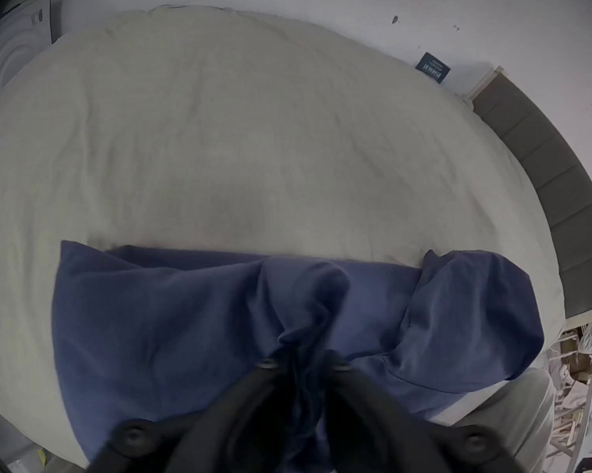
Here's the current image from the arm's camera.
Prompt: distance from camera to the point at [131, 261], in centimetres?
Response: 12.9

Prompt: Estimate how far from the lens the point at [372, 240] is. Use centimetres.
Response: 20.4

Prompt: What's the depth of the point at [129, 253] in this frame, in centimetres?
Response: 13.1

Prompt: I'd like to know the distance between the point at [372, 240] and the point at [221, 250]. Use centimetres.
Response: 13.6

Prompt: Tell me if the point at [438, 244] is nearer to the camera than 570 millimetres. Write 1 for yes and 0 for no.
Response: 1

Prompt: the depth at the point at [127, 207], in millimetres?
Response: 146

